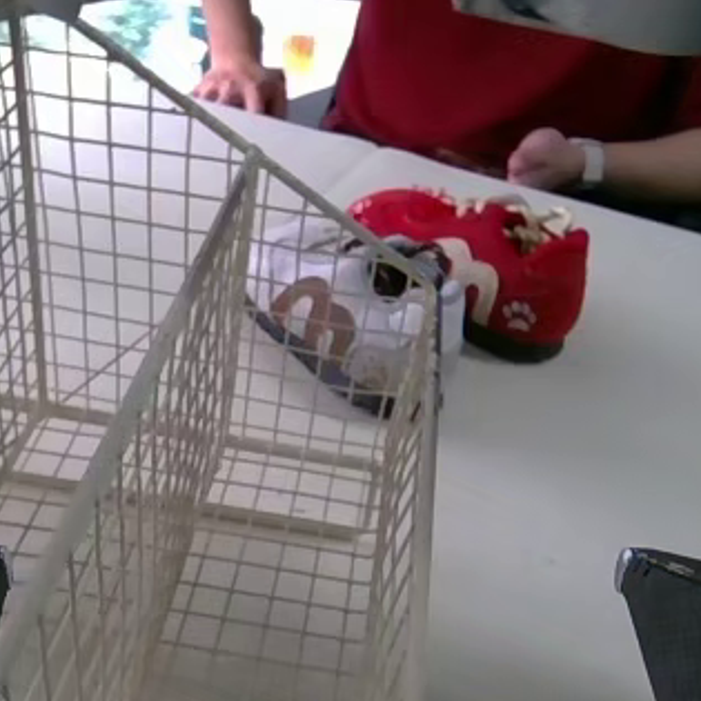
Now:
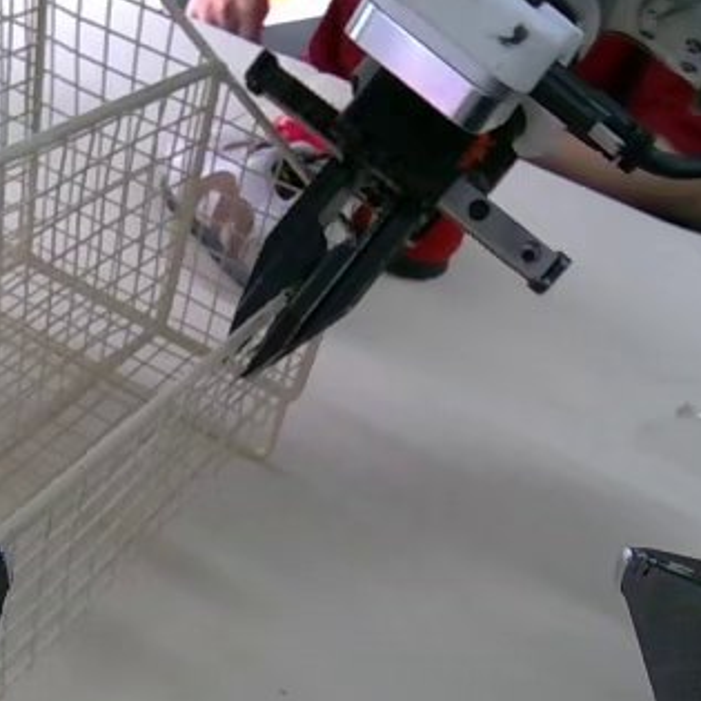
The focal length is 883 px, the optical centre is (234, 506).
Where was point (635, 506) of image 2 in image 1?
out of view
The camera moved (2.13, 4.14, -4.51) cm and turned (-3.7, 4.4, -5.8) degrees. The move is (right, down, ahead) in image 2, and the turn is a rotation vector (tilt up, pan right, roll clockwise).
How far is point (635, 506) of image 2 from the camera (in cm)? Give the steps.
Same point in image 1: out of view, so can't triangulate
Depth ≈ 40.3 cm
